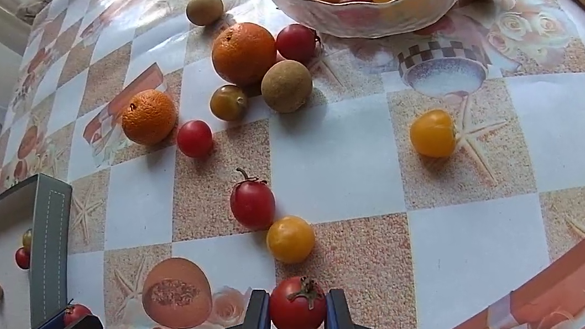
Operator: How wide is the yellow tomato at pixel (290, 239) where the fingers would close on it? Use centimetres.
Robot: 2.2 cm
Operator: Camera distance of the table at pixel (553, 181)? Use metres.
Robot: 0.126 m
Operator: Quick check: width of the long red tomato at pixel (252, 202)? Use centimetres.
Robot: 2.3 cm
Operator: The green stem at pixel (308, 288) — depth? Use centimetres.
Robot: 11.4 cm
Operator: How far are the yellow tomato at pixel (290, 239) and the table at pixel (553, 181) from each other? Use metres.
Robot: 0.128 m
